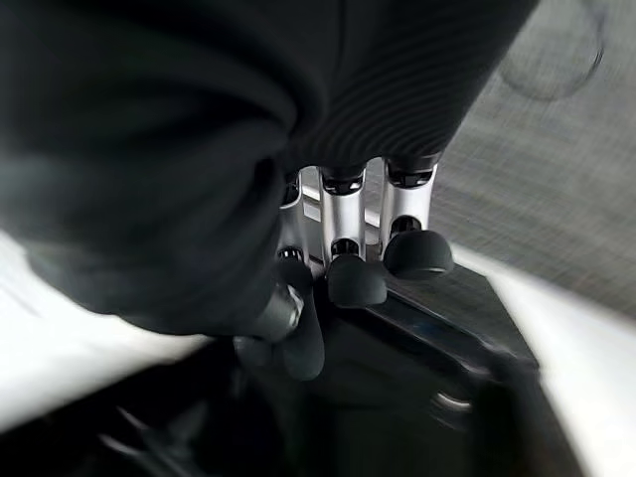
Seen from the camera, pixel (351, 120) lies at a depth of 7.9cm.
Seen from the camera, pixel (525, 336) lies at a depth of 14.3cm.
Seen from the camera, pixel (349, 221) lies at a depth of 13.4cm.
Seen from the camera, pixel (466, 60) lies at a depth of 6.6cm.
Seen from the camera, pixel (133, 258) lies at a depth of 6.0cm.
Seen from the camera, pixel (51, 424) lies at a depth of 13.5cm.
